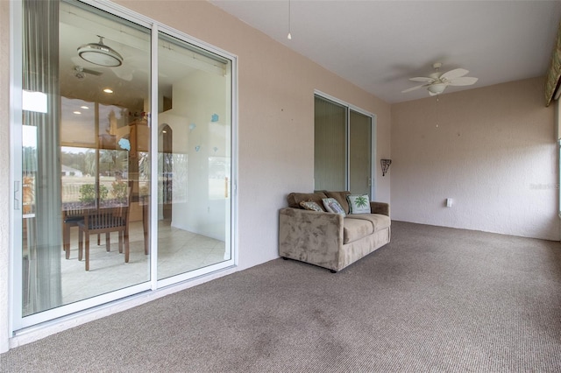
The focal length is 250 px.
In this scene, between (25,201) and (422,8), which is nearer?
(25,201)

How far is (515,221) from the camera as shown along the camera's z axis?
4.85 metres

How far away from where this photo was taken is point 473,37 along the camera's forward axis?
10.9 ft

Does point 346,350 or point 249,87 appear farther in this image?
point 249,87

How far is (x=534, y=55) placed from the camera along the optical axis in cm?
378

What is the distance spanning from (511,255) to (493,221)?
1.77 metres

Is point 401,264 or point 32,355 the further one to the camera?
point 401,264

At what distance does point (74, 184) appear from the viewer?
2.05 m

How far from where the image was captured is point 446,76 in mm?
3621

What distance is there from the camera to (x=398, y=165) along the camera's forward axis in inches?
250

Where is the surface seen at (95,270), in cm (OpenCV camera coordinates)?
(-171, 77, 235)

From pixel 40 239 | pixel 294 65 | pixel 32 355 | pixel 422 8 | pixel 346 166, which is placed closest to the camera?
pixel 32 355

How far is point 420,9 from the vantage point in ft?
9.13

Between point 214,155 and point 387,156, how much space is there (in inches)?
186

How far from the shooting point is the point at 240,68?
303 cm

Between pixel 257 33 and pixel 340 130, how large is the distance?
8.02 ft

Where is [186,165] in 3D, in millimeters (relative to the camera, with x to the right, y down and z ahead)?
(-1226, -279, 3305)

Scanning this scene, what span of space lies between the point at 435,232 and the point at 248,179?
414 cm

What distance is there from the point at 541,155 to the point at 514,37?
8.19 feet

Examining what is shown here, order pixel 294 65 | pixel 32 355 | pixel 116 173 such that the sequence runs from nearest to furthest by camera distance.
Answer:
pixel 32 355, pixel 116 173, pixel 294 65

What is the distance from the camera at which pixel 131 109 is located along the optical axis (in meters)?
2.43

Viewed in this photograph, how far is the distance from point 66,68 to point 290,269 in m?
2.87

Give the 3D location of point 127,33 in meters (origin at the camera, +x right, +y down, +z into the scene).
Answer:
(-1.39, -1.39, 2.30)
